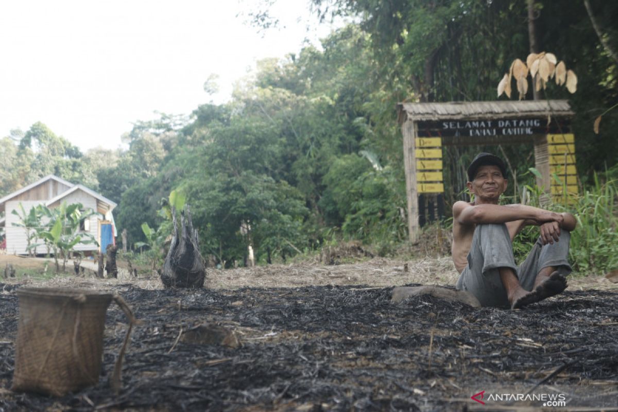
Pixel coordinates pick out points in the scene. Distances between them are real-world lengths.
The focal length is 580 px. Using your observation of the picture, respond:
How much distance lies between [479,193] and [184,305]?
2.21 metres

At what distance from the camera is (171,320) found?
11.3ft

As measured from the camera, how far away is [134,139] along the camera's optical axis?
127 ft

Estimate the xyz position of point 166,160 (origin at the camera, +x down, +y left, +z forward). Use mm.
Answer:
(-2699, 8431, 34062)

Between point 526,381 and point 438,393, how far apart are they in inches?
17.8

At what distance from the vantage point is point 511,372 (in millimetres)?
2449

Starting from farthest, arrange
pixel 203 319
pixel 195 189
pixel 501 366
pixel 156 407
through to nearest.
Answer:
1. pixel 195 189
2. pixel 203 319
3. pixel 501 366
4. pixel 156 407

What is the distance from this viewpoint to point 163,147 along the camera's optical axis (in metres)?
36.1

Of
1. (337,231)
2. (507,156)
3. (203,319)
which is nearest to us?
(203,319)

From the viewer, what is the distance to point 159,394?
2020 millimetres

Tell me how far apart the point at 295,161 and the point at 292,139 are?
1512 mm

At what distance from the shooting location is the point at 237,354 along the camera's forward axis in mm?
2615

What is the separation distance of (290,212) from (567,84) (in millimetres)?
13719

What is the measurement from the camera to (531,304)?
417 cm

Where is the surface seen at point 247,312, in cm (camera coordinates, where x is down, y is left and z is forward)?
(71, 40, 382)

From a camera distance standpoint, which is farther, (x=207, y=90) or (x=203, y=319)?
(x=207, y=90)

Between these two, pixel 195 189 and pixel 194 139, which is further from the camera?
pixel 194 139

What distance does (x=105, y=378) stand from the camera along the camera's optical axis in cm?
231

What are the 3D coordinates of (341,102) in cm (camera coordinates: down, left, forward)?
(-466, -148, 2597)

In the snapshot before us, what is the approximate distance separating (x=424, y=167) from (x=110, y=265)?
5.64 m

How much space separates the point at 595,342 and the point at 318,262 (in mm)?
7095

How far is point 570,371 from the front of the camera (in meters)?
2.45

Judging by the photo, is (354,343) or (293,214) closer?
(354,343)
